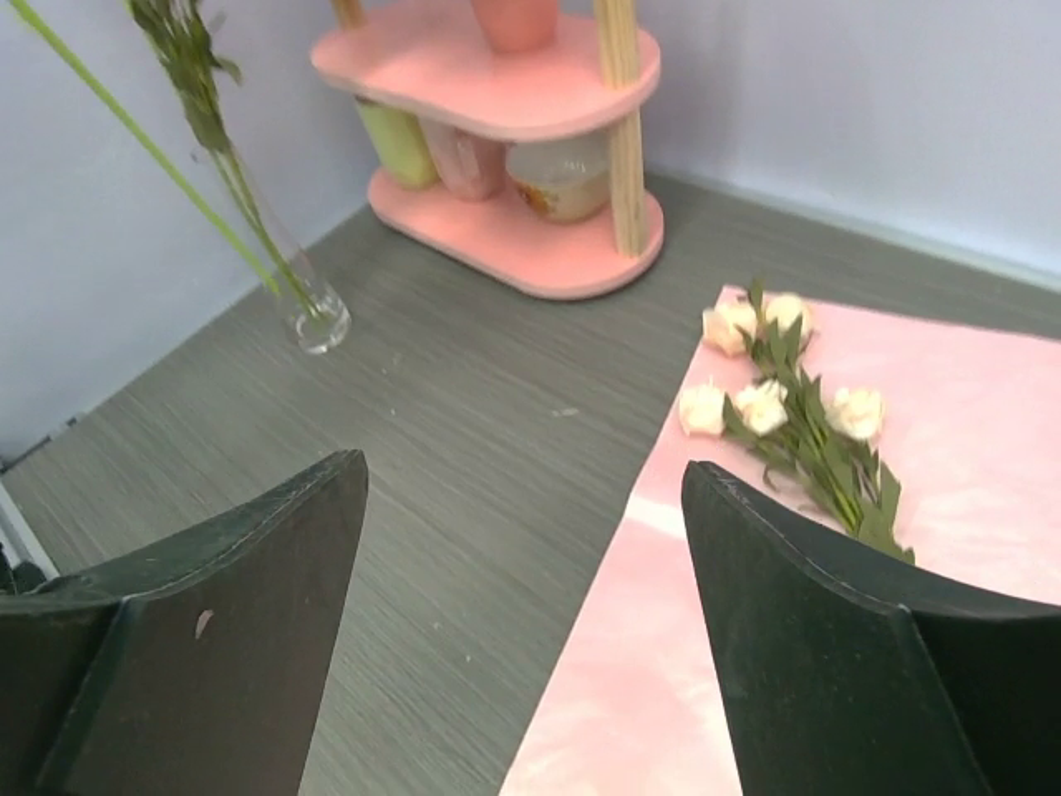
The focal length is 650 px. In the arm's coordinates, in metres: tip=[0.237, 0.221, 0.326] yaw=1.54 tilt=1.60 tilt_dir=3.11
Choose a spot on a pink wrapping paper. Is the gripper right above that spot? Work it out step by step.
Pink wrapping paper: at (627, 722)
Where the gripper would land: (629, 772)
Gap right in the image ≈ 0.000 m
Gap up in the image ≈ 0.027 m
Image right, in the arm's axes = (cos(yaw), sin(yaw)) = (cos(1.54), sin(1.54)) = (0.031, 1.000)
Image up, in the arm's axes = (-sin(yaw), cos(yaw)) = (-1.000, 0.031)
Move = gap right × image right + gap up × image up = 0.000 × (0.031, 1.000) + 0.027 × (-1.000, 0.031) = (-0.027, 0.001) m
Target = tip + move = (0.237, 0.221) + (-0.027, 0.001) = (0.210, 0.222) m
Distance to move = √((-0.027)² + 0.001²) = 0.027 m
Lined up (within 0.02 m)? 0.027 ≥ 0.02, so no
